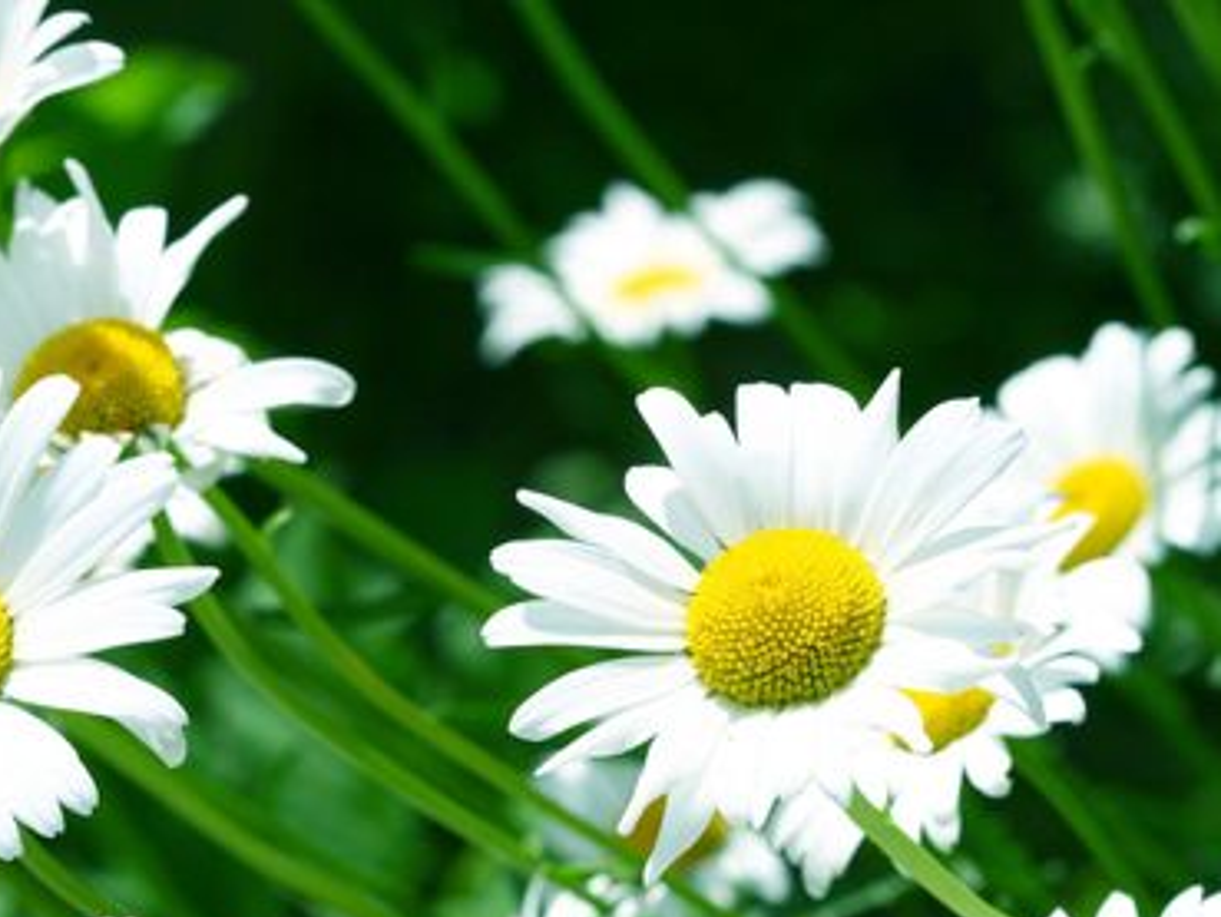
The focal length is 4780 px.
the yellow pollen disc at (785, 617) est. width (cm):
1.9
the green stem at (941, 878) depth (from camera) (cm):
44.3
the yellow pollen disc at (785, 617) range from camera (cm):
44.4
